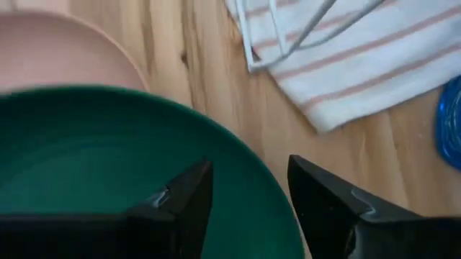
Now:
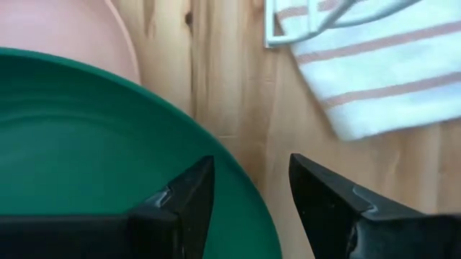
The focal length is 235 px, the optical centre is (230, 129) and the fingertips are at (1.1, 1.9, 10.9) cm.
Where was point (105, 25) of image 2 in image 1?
[112, 60]
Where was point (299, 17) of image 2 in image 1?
[271, 47]
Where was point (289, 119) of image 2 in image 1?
[276, 125]
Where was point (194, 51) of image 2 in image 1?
[191, 81]
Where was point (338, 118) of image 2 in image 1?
[314, 115]
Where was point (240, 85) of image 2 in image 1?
[233, 104]
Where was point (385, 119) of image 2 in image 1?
[348, 111]
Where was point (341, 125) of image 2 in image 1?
[318, 120]
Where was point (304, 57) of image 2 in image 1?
[280, 76]
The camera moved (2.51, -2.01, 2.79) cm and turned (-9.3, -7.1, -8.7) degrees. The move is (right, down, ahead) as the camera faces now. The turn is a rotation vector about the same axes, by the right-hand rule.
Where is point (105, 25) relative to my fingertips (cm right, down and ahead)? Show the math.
Same point in image 1: (112, 60)
Lens distortion: small
Corrected for the turn = (112, 60) rotated by (9.3, 7.1, 8.7) degrees = (154, 5)
Shift in x = 154 - 105 = 49 px
Pixels from centre = 154 - 230 = -76 px
Depth = (focal length · move right - pixels from centre · move ahead) / shift = (235 · 2.51 - (-76) · 2.79) / 49 = (589.85 - (-212.04)) / 49 = 801.89 / 49 = 16.4 cm
Right of the camera = (x - centre x) · depth / focal length = (105 - 230) · 16.4 / 235 = -8.7 cm
Down from the camera = (y - centre y) · depth / focal length = (25 - 129) · 16.4 / 235 = -7.3 cm
From the fingertips = (right, down, depth) - fingertips = (-8.7, -7.3, 16.4) - (1.1, 1.9, 10.9) = (-9.8, -9.2, 5.5) cm
Is that point where the fingertips would close? no
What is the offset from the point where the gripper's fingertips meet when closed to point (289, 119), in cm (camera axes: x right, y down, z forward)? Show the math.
Same point in image 1: (276, 125)
Lens distortion: small
Corrected for the turn = (276, 125) rotated by (9.3, 7.1, 8.7) degrees = (311, 95)
Shift in y = 95 - 119 = -24 px
Pixels from centre = 95 - 129 = -34 px
Depth = (focal length · move down - pixels from centre · move ahead) / shift = (235 · (-2.01) - (-34) · 2.79) / (-24) = (-472.35 - (-94.86)) / (-24) = -377.49 / (-24) = 15.7 cm
Right of the camera = (x - centre x) · depth / focal length = (289 - 230) · 15.7 / 235 = 3.9 cm
Down from the camera = (y - centre y) · depth / focal length = (119 - 129) · 15.7 / 235 = -0.7 cm
From the fingertips = (right, down, depth) - fingertips = (3.9, -0.7, 15.7) - (1.1, 1.9, 10.9) = (2.8, -2.6, 4.8) cm
Is that point where the fingertips would close? no
